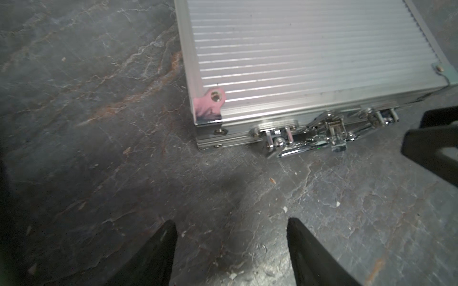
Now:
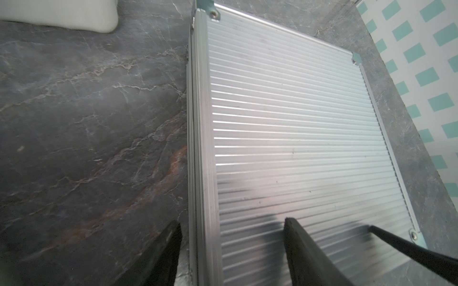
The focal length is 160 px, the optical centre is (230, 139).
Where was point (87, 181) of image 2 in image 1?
[110, 77]
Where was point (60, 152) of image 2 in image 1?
[89, 60]
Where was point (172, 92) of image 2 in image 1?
[165, 9]
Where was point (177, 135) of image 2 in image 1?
[174, 41]
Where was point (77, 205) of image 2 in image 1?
[106, 92]
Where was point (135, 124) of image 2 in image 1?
[138, 36]
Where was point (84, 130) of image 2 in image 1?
[102, 44]
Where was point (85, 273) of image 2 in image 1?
[119, 135]
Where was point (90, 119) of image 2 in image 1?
[104, 36]
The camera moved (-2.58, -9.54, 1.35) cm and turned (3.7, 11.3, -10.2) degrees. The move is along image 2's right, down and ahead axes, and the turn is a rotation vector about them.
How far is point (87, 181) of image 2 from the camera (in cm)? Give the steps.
Match in image 1: (110, 77)
Lens distortion: small
With the camera's turn undone = (110, 77) rotated by (-3.7, -11.3, 10.2) degrees = (72, 52)
Parallax in y = 52 - 181 = -129 px
Pixels from centre = 52 - 139 = -87 px
Depth = (focal length * move down - pixels from centre * move ahead) / parallax = (160 * (-9.54) - (-87) * 1.35) / (-129) = (-1526.4 - (-117.45)) / (-129) = -1408.95 / (-129) = 10.9 cm
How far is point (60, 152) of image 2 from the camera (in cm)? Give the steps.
Match in image 1: (89, 60)
Lens distortion: small, but non-square pixels can throw off triangulation
Estimated depth: about 11.5 cm
